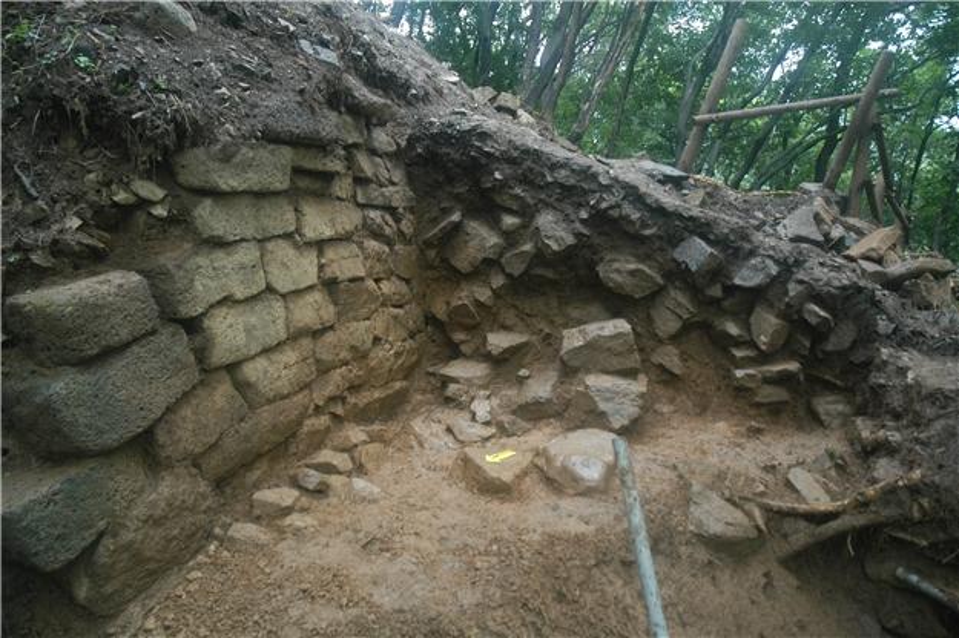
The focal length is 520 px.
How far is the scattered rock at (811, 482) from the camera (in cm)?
295.9
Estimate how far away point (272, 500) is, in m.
2.539
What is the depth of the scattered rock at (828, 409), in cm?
340.5
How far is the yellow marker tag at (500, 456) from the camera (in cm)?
314.2
